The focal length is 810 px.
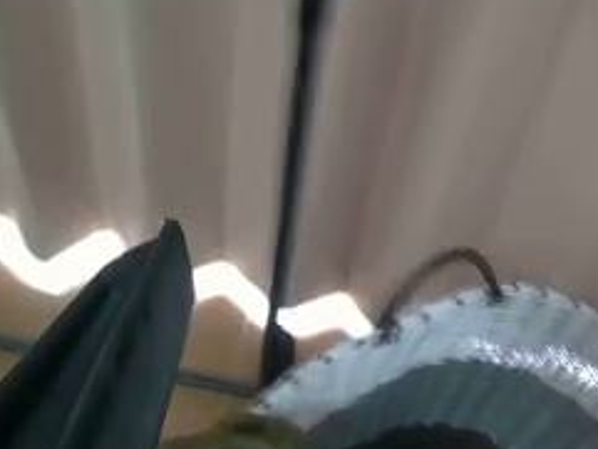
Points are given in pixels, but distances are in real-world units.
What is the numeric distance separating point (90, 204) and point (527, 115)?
67.6 cm

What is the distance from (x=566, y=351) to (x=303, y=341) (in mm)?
519

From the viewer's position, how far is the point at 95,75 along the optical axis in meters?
1.050

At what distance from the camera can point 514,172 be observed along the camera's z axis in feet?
3.375

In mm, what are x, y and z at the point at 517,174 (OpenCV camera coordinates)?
(288, -66, 1031)

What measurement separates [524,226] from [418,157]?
0.631 feet

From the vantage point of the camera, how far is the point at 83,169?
3.995ft

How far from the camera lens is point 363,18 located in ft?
2.862

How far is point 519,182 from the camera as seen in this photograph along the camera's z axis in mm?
1041

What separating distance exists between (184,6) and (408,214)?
0.396 m

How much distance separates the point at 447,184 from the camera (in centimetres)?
106.1

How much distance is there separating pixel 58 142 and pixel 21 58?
150mm

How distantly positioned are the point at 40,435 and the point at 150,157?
1006 millimetres

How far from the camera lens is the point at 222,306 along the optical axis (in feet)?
4.382

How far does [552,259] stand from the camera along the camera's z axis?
1130mm

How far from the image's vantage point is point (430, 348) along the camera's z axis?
0.863m

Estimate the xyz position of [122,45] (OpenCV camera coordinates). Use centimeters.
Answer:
(-19.2, -20.0, 97.4)

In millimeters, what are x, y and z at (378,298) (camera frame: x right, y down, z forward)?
(131, 120, 1278)
